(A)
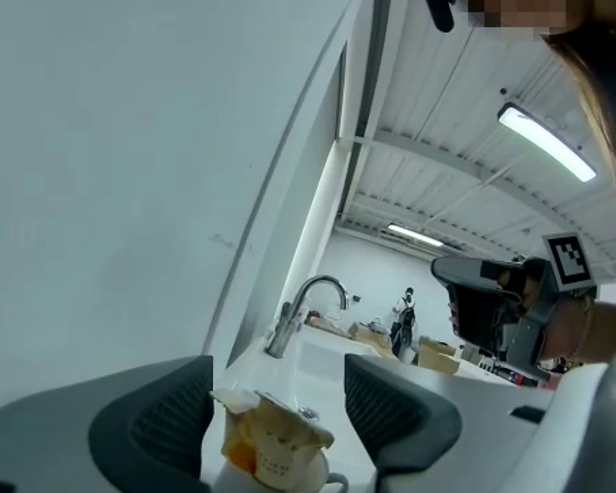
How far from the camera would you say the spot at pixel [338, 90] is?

The picture puts the spot at pixel [338, 90] at a depth of 1545 millimetres.

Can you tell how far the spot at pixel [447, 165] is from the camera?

From the look of it, the spot at pixel [447, 165] is 2191 millimetres from the camera.

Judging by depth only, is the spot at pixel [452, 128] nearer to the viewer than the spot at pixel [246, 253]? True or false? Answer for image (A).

False

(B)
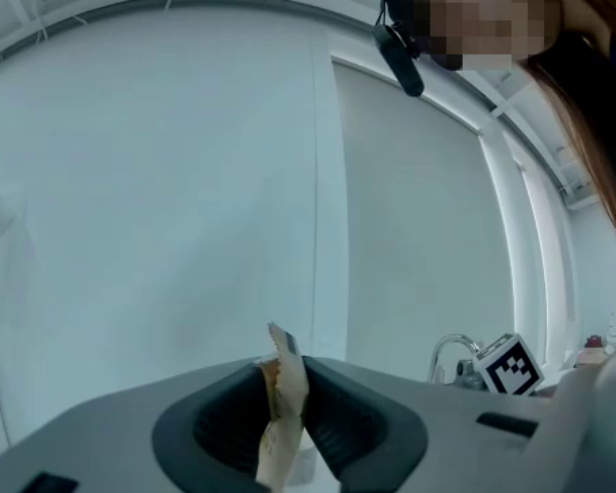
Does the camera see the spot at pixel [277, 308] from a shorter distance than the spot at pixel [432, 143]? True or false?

True

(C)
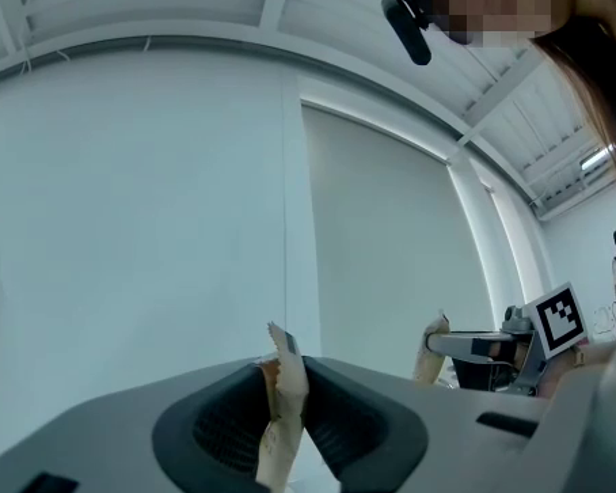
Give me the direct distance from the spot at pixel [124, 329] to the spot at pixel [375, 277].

The distance separating the spot at pixel [124, 329] and the spot at pixel [375, 277] is roughly 948 millimetres.

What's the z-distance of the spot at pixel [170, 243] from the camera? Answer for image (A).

From the look of it, the spot at pixel [170, 243] is 120 millimetres from the camera.

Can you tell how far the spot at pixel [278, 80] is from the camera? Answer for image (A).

The spot at pixel [278, 80] is at a depth of 190 millimetres.

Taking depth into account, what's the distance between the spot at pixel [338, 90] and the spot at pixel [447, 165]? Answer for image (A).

Between the spot at pixel [338, 90] and the spot at pixel [447, 165], the distance is 1586 millimetres.

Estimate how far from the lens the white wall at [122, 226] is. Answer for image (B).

The camera sees the white wall at [122, 226] at a depth of 403 millimetres.

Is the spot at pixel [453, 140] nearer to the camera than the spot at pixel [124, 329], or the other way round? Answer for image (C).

Of the spot at pixel [124, 329] and the spot at pixel [453, 140], nearest the camera position is the spot at pixel [124, 329].

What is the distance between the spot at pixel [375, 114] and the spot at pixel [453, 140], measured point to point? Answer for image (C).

The straight-line distance between the spot at pixel [375, 114] and the spot at pixel [453, 140] is 989 millimetres.

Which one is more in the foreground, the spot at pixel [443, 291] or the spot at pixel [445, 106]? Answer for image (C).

Between the spot at pixel [443, 291] and the spot at pixel [445, 106], the one closer to the camera is the spot at pixel [443, 291].

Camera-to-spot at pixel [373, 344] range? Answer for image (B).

The camera depth at the spot at pixel [373, 344] is 744 millimetres.

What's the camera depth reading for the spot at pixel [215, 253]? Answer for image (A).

The spot at pixel [215, 253] appears at a camera distance of 179 millimetres.

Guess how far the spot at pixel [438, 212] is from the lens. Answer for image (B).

Along the camera's viewing axis, the spot at pixel [438, 212] is 1043 millimetres out.

